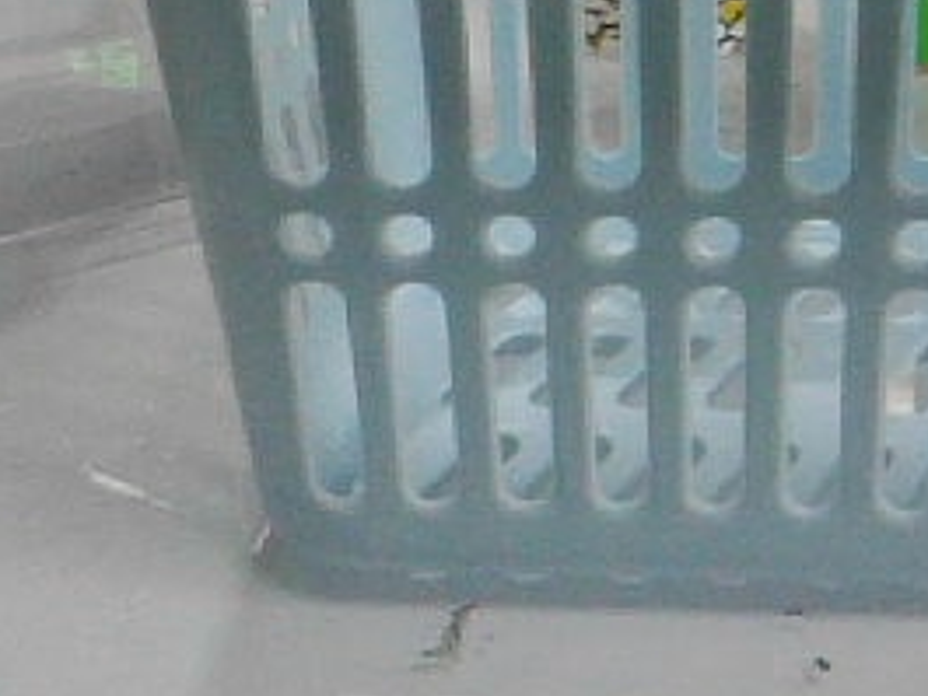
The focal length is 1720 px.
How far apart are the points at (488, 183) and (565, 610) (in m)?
0.103
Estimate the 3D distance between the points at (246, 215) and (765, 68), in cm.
10.2
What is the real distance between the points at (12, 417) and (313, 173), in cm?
16.4
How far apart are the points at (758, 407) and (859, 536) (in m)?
0.037
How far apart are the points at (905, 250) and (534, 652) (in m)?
0.115
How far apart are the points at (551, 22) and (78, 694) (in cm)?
16.7
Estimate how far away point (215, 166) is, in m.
0.322
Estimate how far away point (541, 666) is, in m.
0.347
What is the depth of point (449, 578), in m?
0.369
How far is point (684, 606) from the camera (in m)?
0.365
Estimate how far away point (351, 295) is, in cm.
32.6
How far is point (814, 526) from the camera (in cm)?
34.7
